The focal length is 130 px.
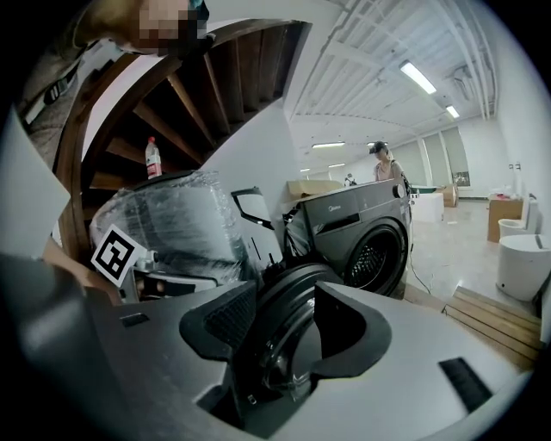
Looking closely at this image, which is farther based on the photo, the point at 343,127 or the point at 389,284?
the point at 343,127

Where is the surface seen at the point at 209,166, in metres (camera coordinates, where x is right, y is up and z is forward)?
(-0.952, 0.708, 1.525)

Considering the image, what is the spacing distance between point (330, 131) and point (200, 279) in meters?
4.367

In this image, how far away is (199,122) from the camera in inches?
37.03

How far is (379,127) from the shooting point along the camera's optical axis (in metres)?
3.007

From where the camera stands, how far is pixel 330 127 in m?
2.984

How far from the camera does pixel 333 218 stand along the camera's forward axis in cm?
43.3

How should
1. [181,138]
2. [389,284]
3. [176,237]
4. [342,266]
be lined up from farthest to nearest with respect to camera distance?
[181,138]
[389,284]
[342,266]
[176,237]

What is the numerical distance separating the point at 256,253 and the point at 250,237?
0.167 metres

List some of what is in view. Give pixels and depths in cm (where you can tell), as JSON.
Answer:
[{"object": "person", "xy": [380, 162]}, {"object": "washing machine", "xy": [379, 238], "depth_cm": 51.7}]

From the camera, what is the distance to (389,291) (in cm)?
53.9

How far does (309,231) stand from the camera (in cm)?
43.7

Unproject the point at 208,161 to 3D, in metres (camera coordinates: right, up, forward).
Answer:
(-0.964, 0.777, 1.508)

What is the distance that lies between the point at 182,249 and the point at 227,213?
0.207 m

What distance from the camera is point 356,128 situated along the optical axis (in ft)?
10.402

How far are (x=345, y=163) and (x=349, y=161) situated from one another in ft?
0.638

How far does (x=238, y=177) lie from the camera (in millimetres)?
1643

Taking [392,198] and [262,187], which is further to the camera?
[262,187]
